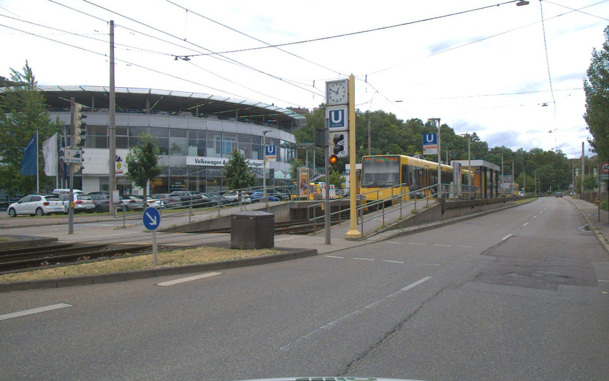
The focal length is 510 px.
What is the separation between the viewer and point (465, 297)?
7.42m

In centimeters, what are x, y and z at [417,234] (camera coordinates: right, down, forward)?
(382, 159, 1802)

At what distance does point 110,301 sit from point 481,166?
35.2m

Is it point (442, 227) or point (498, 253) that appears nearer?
point (498, 253)

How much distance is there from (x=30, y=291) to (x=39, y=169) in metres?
49.0

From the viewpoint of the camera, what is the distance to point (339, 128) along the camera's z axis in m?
15.9

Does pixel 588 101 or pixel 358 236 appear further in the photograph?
pixel 588 101

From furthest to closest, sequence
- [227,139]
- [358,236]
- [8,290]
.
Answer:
[227,139]
[358,236]
[8,290]

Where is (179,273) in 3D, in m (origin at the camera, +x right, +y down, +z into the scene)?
(-2.19, 1.38, 8.66)

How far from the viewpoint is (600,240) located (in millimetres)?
18056

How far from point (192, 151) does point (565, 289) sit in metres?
58.8

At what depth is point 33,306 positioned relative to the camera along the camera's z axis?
6.28 meters

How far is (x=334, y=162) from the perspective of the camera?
14.2m

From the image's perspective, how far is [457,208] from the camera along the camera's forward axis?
29.2 metres

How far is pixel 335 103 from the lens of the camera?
15.9 metres

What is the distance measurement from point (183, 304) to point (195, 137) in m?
61.7

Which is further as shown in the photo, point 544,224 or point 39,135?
point 39,135

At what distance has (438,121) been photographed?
85.1ft

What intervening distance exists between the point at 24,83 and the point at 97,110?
9049 mm

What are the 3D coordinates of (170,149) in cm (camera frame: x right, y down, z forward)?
(-1684, -442, 6206)

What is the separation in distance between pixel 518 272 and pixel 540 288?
168 centimetres

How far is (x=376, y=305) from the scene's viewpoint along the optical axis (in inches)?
267

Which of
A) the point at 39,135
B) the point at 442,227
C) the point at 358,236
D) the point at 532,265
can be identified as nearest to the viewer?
the point at 532,265
